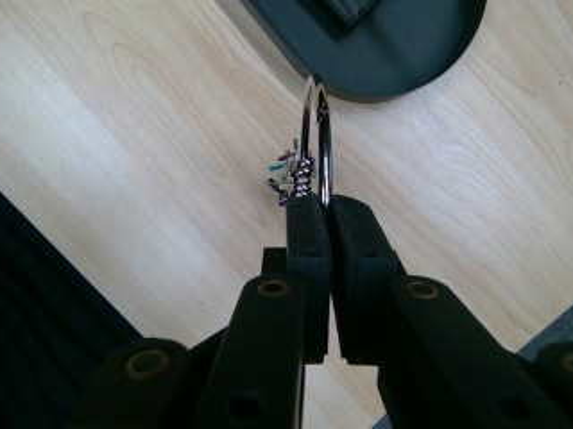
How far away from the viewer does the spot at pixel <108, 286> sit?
Somewhere near 30.7 cm.
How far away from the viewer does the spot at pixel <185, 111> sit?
Somewhere near 29.3 cm.
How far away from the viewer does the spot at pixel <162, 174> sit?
Somewhere near 29.8 cm.
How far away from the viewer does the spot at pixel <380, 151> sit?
Somewhere near 30.4 cm.
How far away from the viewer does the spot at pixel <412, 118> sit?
Somewhere near 30.2 cm.
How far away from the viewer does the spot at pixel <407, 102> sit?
Somewhere near 30.1 cm.
